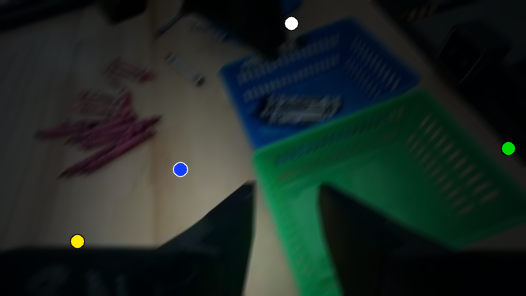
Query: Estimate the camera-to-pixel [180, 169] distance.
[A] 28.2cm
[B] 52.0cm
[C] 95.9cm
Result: [A] 28.2cm
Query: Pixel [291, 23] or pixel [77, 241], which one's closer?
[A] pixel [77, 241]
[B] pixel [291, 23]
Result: [A] pixel [77, 241]
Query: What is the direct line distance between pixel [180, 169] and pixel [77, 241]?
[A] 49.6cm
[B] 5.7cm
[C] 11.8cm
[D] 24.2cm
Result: [C] 11.8cm
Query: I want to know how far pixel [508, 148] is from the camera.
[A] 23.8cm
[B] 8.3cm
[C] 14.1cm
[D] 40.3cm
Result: [A] 23.8cm
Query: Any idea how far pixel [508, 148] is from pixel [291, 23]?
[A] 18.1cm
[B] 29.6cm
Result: [B] 29.6cm
